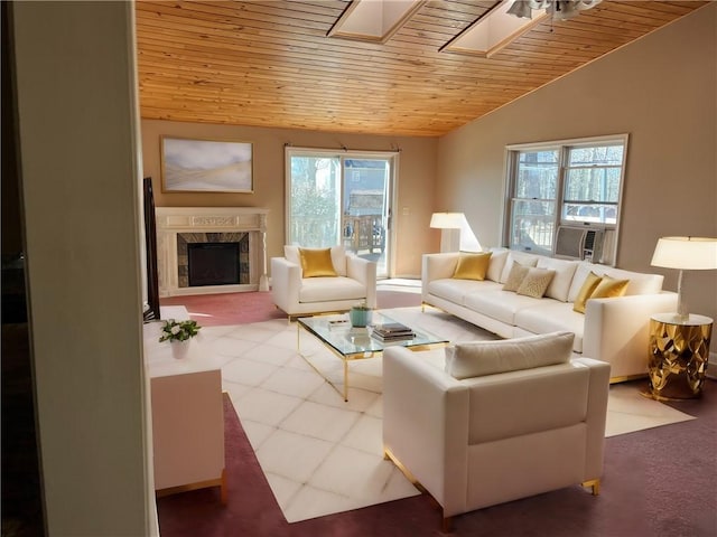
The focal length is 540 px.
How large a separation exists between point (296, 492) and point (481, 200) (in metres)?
5.52

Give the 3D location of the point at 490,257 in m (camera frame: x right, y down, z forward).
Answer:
(1.46, -0.12, 5.98)

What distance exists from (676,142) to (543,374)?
11.1 ft

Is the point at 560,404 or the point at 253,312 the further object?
the point at 253,312

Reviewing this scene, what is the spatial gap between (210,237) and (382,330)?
3.86 metres

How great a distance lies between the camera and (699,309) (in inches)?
177

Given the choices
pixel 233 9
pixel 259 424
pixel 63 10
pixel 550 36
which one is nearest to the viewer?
pixel 63 10

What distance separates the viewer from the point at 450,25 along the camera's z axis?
4641 millimetres

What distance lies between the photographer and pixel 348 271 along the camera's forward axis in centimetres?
619

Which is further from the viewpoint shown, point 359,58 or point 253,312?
point 253,312

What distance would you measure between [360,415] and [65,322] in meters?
2.65

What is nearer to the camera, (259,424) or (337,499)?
(337,499)

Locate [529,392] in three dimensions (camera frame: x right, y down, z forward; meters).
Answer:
(0.73, 0.53, 2.30)

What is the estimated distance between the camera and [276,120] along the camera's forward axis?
22.8 ft

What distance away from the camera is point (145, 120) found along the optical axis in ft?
21.9

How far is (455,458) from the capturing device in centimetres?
223

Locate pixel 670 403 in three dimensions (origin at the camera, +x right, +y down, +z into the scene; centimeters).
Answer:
(217, 94, 375)

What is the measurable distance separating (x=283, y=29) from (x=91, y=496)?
4.13 m

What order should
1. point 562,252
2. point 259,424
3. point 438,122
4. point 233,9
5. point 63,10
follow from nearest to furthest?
point 63,10 → point 259,424 → point 233,9 → point 562,252 → point 438,122

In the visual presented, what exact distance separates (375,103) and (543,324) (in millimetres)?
3499

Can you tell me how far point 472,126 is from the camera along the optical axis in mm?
7418

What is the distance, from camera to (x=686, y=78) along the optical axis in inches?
179

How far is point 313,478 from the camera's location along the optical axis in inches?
107
